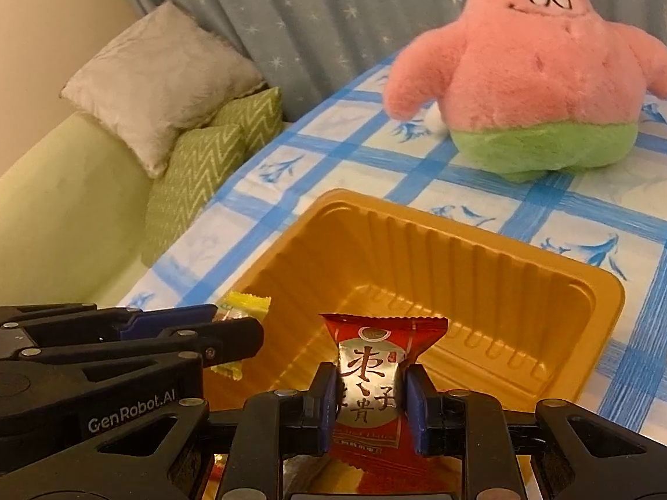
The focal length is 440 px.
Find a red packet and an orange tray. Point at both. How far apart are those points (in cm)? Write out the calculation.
Red packet: pixel (376, 351), depth ≈ 14.1 cm
Orange tray: pixel (531, 315), depth ≈ 22.6 cm
Difference in the image plane ≈ 8.6 cm
Depth difference = 22.6 - 14.1 = 8.5 cm
Total distance = √(difference in the image plane² + depth difference²) = √(8.6² + 8.5²) = 12.1 cm
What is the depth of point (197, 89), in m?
0.973
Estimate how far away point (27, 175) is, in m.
0.874
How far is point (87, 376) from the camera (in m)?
0.104
